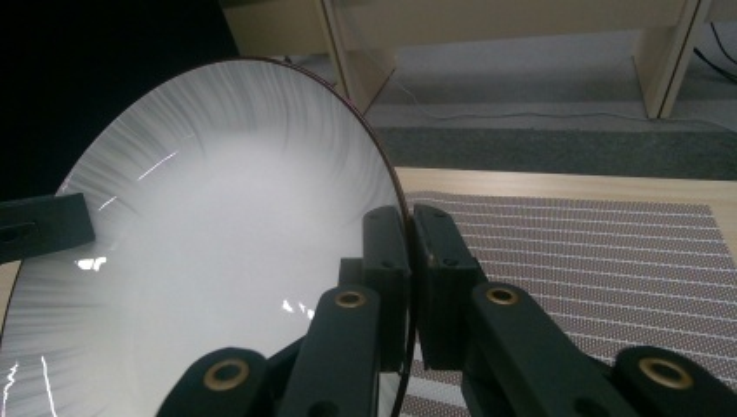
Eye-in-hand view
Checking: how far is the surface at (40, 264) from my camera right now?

Roughly 17.1 cm

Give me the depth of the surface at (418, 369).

Roughly 24.5 cm

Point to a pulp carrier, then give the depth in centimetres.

I can't tell, because I don't see any pulp carrier.

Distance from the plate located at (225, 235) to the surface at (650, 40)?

Roughly 180.7 cm

